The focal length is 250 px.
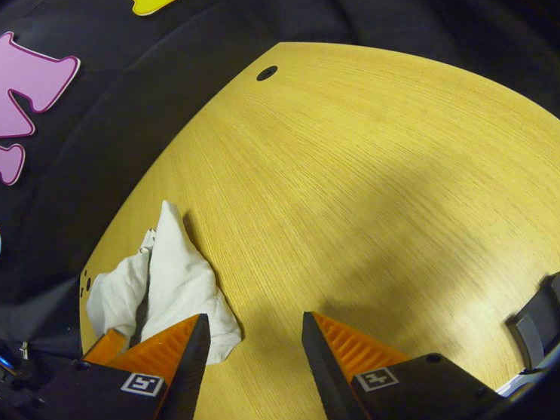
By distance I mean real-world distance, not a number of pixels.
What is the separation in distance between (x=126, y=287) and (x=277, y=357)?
9.66 inches

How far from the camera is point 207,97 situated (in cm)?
55.9

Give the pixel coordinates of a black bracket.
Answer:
[540,318]

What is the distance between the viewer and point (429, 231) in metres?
0.17

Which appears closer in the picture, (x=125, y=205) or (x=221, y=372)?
(x=221, y=372)

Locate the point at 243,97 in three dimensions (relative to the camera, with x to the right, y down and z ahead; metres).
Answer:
(-0.072, -0.273, 0.461)

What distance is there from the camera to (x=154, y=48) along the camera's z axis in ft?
1.19

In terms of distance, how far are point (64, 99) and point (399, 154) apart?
60.5 cm

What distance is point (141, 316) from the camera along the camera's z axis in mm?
303

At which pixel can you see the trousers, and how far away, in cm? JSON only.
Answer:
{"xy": [178, 283], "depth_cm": 26.5}

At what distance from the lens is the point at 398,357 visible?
0.08m

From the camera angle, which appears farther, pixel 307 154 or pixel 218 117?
pixel 218 117

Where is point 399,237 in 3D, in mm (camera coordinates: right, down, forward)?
(99, 24, 180)

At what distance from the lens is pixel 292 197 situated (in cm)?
26.5

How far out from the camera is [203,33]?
39.6 cm

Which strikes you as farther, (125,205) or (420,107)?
(125,205)

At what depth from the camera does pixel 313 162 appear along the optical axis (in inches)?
10.65

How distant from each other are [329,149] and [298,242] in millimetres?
124

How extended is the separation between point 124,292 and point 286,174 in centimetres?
30.0
